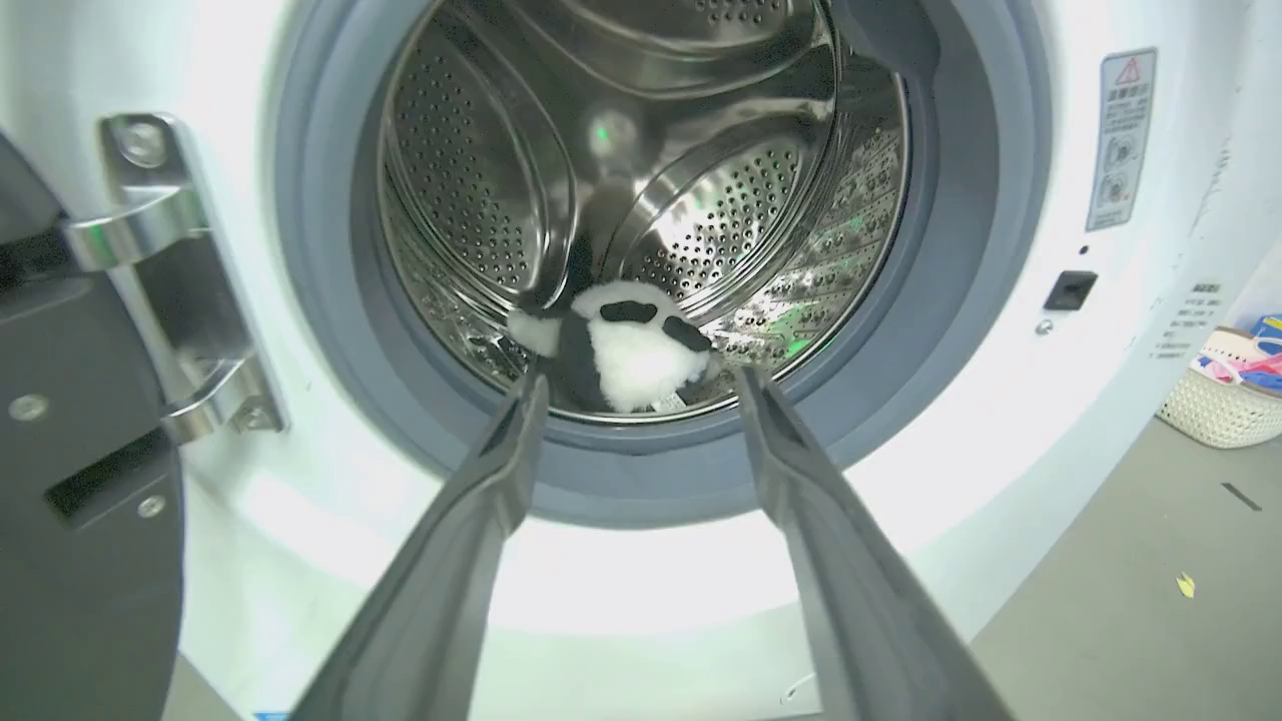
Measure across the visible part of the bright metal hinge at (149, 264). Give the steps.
Physical size ≈ 12.4 cm
Endpoints: (100, 125), (209, 433)
Size in pixels = √((209 - 100)² + (433 - 125)²) = 327 px
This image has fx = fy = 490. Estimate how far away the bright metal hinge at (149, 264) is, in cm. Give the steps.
Distance from the camera = focal length × physical size / size in pixels = 490 × 12.4 / 327 = 18.6 cm
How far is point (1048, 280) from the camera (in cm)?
25.9
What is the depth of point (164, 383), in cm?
18.6
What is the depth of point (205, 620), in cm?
30.5
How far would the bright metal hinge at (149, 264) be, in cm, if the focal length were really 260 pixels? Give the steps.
Distance from the camera = focal length × physical size / size in pixels = 260 × 12.4 / 327 = 9.9 cm
